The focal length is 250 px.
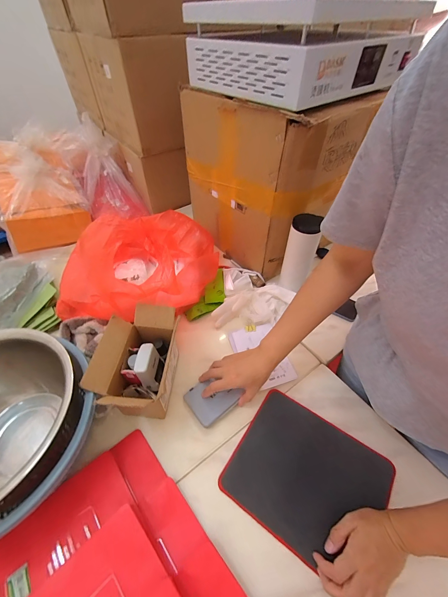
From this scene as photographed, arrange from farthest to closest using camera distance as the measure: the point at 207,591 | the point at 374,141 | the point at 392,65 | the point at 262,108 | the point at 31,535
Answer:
the point at 392,65 → the point at 262,108 → the point at 31,535 → the point at 207,591 → the point at 374,141

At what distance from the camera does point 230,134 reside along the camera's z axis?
0.574 metres

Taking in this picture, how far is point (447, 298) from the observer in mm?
221

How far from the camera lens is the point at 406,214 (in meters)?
0.230

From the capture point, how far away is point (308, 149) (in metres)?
0.489

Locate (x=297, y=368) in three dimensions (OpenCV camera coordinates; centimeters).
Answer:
(16.3, 15.6, 56.3)

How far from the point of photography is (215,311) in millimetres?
632

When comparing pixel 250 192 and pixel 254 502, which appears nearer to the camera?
pixel 254 502

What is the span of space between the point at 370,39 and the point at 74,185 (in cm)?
89.6

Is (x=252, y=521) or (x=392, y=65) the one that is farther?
(x=392, y=65)

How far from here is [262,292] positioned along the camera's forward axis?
2.160ft

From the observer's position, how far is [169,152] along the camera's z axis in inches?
34.97

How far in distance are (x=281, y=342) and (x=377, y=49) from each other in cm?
59.1

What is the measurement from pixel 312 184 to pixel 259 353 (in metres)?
0.377

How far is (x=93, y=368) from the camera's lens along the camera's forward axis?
0.432 meters

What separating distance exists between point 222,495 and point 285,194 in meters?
0.578

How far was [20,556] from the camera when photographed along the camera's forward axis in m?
0.355

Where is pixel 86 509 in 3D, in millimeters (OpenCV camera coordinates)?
(-217, 334, 392)

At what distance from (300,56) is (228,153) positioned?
0.769ft

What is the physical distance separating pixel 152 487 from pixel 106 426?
0.148 meters

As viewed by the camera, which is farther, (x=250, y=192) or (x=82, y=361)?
(x=250, y=192)

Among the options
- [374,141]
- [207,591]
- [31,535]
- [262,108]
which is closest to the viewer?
[374,141]

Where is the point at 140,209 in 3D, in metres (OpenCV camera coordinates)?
(-0.325, -0.346, 0.996)
